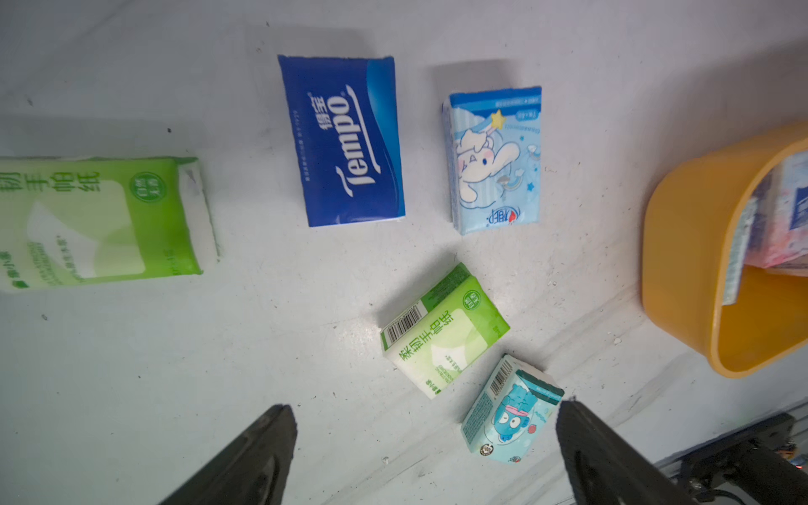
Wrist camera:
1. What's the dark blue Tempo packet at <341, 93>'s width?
About 0.049 m.
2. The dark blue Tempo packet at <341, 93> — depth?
About 0.131 m.
